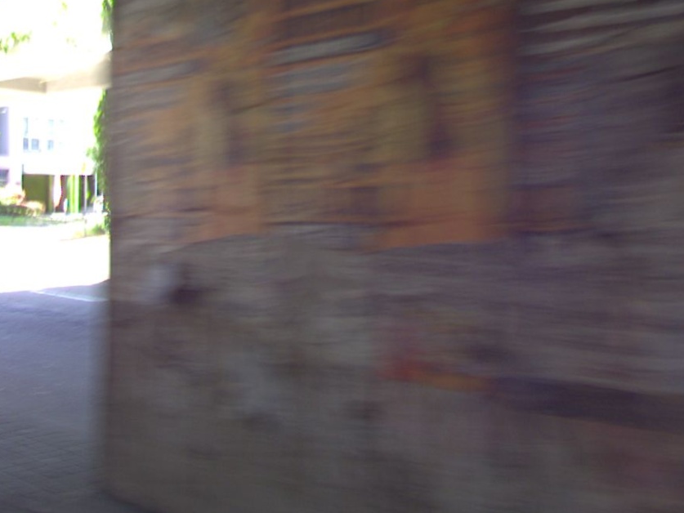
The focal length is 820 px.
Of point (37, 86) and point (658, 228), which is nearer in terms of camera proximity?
point (658, 228)

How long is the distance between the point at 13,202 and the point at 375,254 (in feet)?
116

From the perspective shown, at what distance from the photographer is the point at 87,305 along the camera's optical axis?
1169 centimetres

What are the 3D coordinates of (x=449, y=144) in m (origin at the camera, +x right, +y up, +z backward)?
(0.26, 0.27, -2.04)

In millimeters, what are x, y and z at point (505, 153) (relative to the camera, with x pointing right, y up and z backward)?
(383, 244, -1978)

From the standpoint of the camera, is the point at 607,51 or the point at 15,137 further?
the point at 15,137

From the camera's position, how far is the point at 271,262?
14078 mm

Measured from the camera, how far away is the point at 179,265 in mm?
14498

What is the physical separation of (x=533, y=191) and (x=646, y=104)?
12.1 inches

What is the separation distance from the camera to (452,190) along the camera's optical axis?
6.69ft

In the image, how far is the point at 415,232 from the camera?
2.04 m

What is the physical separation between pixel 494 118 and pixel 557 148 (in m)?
0.18

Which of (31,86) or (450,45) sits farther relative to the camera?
(31,86)

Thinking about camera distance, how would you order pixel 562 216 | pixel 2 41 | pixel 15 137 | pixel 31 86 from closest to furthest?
1. pixel 562 216
2. pixel 2 41
3. pixel 31 86
4. pixel 15 137

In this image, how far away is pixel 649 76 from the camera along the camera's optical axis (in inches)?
70.6

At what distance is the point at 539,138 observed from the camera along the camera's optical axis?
1930 mm

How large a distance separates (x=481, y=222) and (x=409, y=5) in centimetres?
57

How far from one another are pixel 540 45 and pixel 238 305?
424 inches

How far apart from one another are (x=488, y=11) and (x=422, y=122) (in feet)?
1.00

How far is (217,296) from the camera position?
506 inches

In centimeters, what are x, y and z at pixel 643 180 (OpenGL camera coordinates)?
(63, 16, -180)

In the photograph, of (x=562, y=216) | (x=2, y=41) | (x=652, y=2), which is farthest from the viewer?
(x=2, y=41)

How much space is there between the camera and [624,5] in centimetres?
178
